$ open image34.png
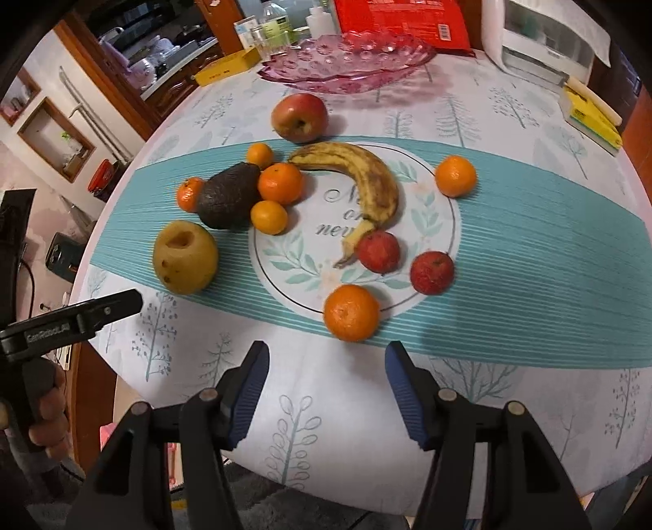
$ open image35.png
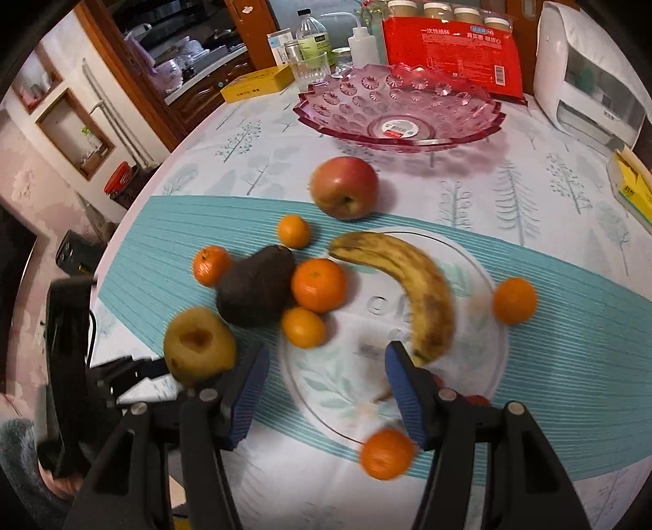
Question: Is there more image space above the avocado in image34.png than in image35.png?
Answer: no

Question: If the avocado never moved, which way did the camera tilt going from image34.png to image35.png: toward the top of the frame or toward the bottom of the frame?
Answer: toward the top of the frame

